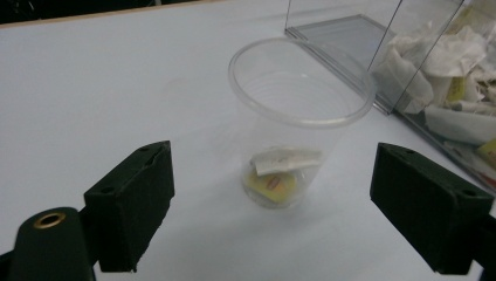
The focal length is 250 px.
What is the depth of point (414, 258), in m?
0.159
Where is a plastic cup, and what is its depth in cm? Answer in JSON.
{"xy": [303, 96], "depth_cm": 15.6}
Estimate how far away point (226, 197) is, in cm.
17.7
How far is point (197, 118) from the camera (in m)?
0.226
